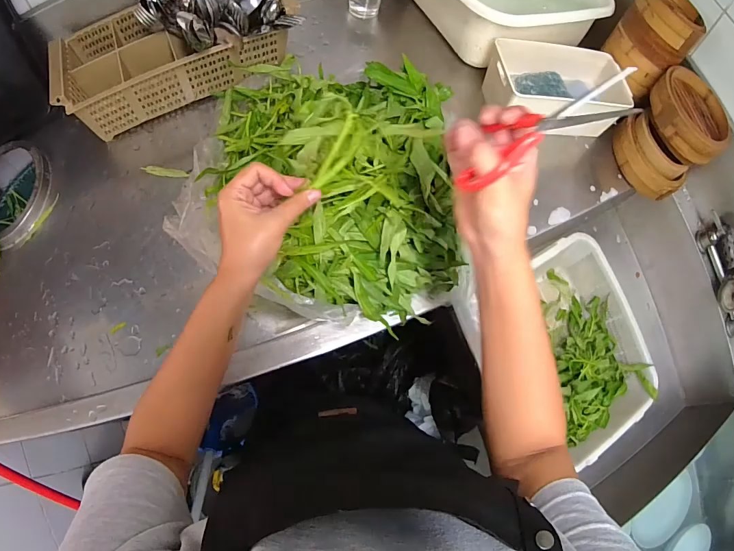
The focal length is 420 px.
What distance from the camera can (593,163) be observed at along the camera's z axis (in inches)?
28.06

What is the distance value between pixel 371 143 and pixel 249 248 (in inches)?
9.21

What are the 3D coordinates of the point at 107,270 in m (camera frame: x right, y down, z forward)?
(-0.394, -0.002, 0.557)

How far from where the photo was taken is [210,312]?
36.6cm

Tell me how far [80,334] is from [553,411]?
62.0cm

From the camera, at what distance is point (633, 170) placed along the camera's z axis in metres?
0.684

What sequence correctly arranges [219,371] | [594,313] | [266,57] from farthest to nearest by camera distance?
1. [594,313]
2. [266,57]
3. [219,371]

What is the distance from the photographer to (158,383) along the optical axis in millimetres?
354

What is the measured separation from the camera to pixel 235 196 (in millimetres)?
368

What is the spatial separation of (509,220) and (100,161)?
64.9 centimetres

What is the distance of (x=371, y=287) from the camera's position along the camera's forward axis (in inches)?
20.40

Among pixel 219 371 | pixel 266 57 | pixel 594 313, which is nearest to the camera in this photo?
pixel 219 371

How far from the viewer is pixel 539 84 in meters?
0.671

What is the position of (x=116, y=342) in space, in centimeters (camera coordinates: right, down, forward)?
(-35.7, 10.5, 52.8)

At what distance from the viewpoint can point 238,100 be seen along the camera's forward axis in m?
0.630

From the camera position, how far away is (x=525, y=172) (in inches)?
12.80

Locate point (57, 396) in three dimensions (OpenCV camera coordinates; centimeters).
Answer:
(-45.5, 19.8, 49.1)

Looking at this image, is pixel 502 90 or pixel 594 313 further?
pixel 594 313

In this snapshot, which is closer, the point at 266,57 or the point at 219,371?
the point at 219,371

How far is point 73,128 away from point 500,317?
763 millimetres

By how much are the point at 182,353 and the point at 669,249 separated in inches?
38.70

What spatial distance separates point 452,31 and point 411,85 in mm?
229
